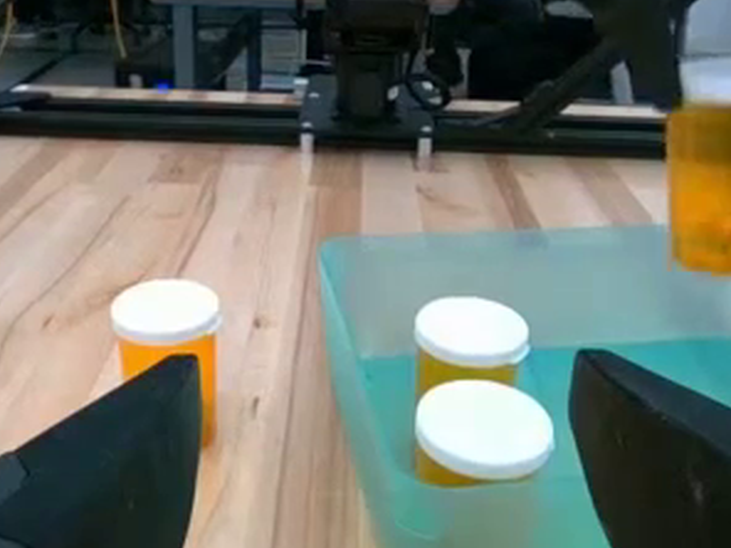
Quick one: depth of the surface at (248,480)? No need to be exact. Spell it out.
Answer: Thirty-five centimetres.
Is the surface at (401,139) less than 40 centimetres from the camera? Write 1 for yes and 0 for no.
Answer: 0
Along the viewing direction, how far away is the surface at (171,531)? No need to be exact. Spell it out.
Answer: Nine centimetres.
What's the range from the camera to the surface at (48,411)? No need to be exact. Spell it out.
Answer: Thirty-eight centimetres.
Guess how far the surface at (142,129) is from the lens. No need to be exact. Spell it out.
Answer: Seventy-five centimetres.
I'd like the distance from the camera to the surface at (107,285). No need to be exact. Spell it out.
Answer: Forty-nine centimetres.
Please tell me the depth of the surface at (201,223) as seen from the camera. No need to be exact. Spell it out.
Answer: Fifty-nine centimetres.
